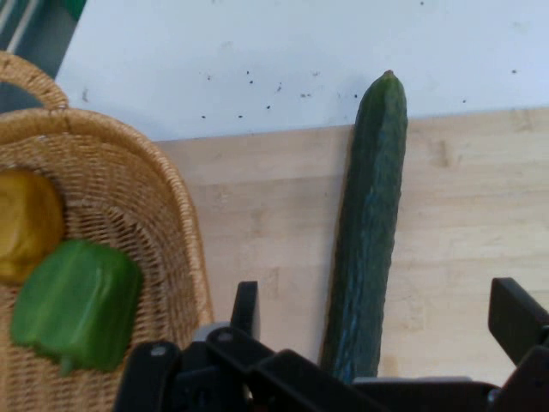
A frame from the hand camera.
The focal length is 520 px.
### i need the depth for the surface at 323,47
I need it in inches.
19 inches

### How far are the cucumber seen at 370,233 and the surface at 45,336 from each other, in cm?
21 centimeters

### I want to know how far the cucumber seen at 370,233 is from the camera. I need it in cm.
34 centimeters

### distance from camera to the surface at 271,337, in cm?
36 centimeters

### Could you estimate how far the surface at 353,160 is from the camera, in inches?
15 inches

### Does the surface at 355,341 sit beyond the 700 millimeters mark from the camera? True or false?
false

